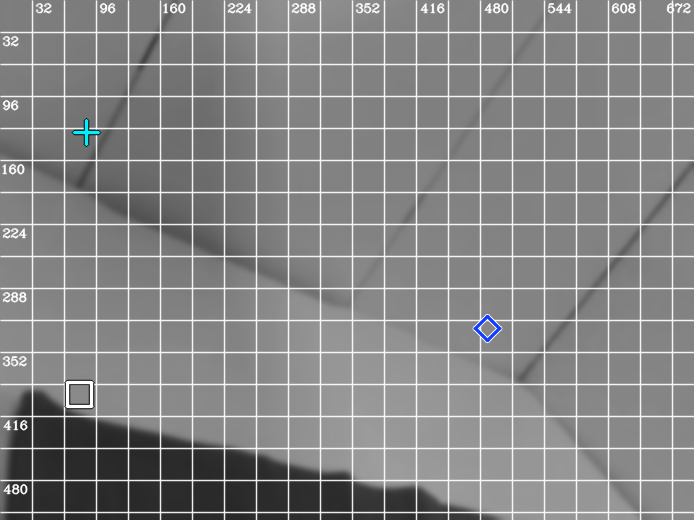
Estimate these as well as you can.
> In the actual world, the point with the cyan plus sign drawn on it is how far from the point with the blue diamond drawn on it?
653 mm
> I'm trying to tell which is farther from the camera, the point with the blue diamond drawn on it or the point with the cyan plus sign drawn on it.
the point with the blue diamond drawn on it
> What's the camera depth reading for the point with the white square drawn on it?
468 mm
